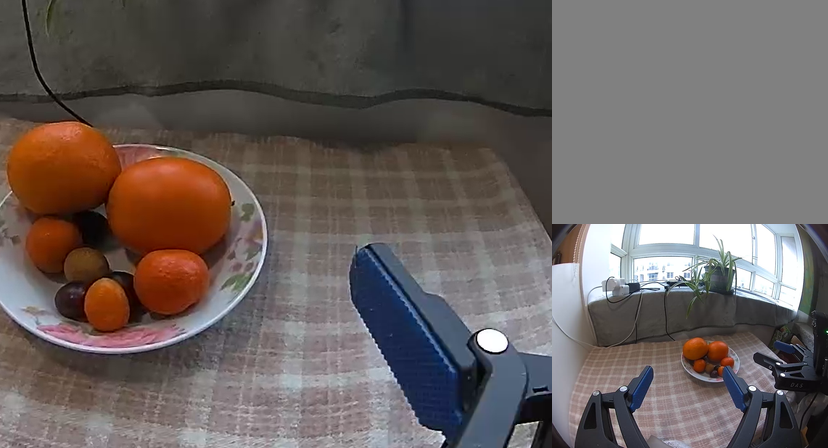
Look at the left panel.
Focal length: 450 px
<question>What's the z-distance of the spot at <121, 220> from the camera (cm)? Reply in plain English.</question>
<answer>The z-distance from the camera to the spot at <121, 220> is 25.4 centimetres.</answer>
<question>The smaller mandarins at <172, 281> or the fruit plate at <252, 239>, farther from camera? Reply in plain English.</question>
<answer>Of the smaller mandarins at <172, 281> and the fruit plate at <252, 239>, the one sitting further away is the fruit plate.</answer>
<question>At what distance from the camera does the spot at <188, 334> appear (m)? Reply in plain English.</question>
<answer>The spot at <188, 334> appears at a camera distance of 0.219 metres.</answer>
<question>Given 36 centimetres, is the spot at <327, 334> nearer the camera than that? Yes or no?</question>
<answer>Yes</answer>
